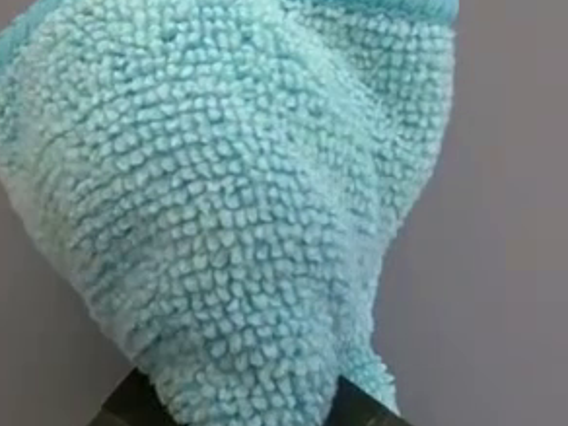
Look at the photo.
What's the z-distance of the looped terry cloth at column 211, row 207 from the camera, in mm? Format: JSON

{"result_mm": 82}

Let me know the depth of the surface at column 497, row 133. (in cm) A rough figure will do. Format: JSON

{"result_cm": 15}

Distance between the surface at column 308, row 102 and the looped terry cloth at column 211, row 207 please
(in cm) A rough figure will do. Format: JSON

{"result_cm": 2}

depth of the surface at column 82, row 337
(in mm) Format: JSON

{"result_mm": 136}

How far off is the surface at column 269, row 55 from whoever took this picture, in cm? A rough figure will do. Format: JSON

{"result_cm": 9}

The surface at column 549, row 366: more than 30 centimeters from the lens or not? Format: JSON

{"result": false}

